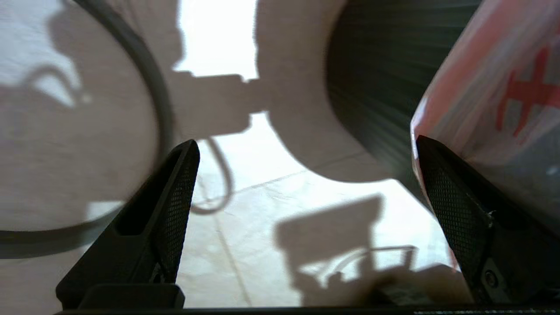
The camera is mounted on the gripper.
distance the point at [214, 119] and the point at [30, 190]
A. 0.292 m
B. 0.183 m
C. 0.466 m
B
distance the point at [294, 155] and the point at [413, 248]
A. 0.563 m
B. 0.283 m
B
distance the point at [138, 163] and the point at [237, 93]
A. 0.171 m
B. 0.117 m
B
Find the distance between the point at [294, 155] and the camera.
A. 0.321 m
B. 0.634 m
A
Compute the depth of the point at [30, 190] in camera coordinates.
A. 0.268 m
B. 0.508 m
A
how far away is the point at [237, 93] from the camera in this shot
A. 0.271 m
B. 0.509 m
A
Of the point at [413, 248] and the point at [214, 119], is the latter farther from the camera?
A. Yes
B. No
B
